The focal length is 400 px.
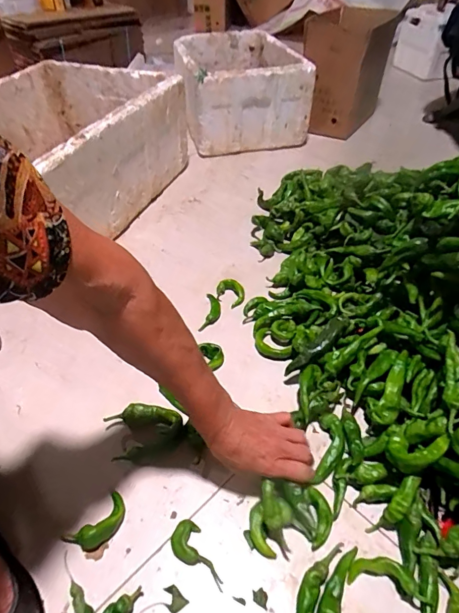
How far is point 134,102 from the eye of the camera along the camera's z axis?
0.863 m

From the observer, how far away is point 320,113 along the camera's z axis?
50.64 inches

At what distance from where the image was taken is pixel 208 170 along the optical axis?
3.833 feet

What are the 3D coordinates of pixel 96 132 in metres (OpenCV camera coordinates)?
(-0.256, -0.335, 0.762)

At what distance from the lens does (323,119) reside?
1.295 metres

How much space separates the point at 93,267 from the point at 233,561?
37.8 cm

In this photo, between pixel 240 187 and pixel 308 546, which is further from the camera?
pixel 240 187

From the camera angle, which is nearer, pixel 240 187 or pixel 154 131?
pixel 154 131

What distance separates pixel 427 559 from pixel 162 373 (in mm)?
362

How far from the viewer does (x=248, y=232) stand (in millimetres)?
937

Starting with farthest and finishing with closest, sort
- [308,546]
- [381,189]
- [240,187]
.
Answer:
[240,187]
[381,189]
[308,546]

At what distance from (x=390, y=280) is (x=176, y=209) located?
567 millimetres

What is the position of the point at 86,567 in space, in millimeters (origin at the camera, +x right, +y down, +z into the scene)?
(-168, 306, 453)

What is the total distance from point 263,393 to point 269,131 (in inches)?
34.48

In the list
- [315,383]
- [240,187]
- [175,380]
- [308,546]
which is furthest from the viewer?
[240,187]

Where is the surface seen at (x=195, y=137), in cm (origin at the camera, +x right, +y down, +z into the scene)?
(-10.2, -49.3, 117.0)

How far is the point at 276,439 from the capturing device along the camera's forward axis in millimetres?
493

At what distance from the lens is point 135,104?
33.98 inches

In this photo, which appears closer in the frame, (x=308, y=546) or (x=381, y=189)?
(x=308, y=546)

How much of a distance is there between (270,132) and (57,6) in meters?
1.359

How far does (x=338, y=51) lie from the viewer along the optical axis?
1.120 metres

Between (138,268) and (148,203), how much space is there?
0.710 metres

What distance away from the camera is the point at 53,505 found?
0.502 meters
